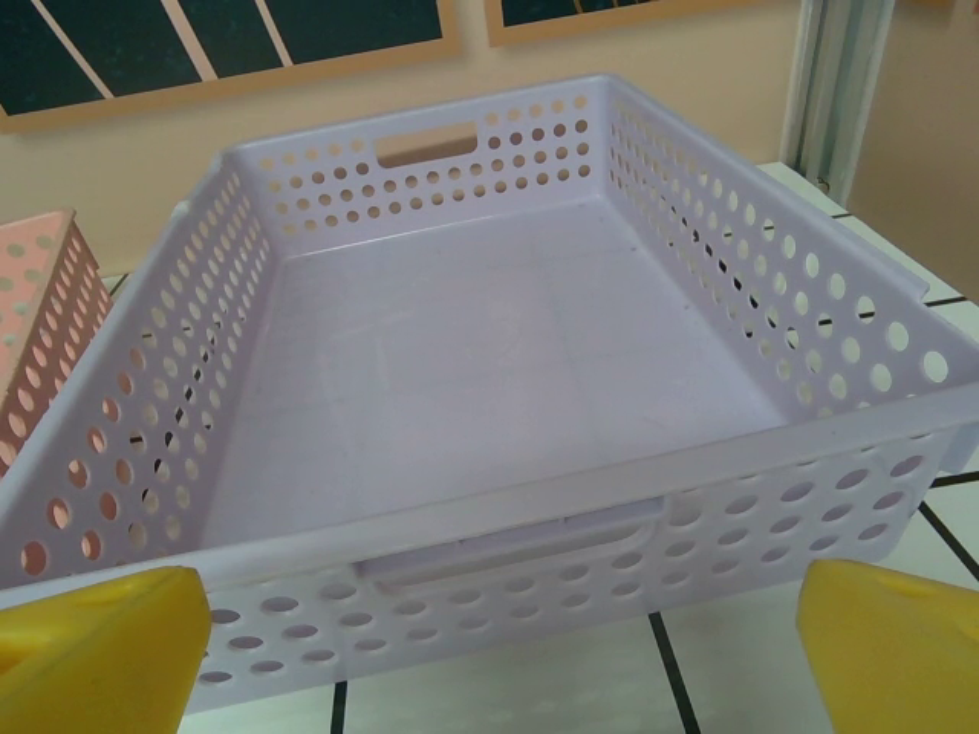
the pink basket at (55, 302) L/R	Left
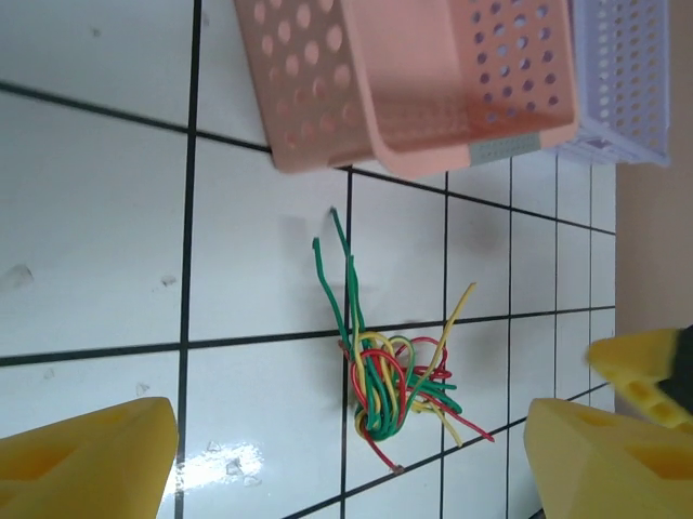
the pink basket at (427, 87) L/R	Right
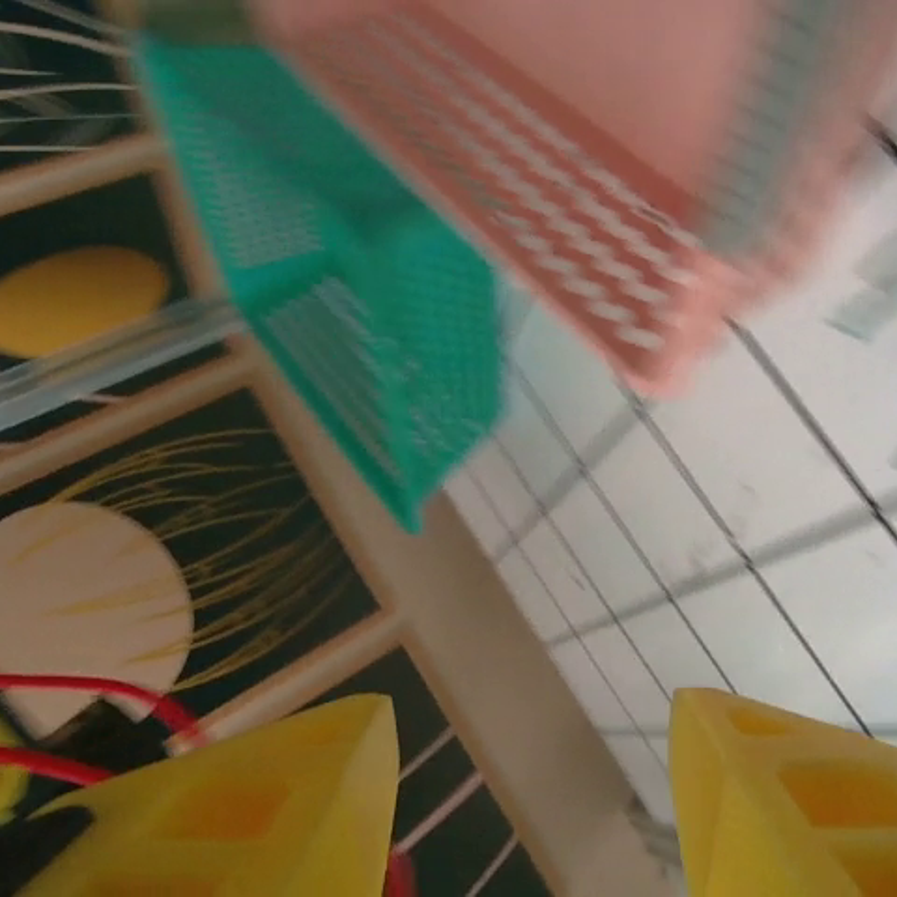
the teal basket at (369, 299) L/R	Left
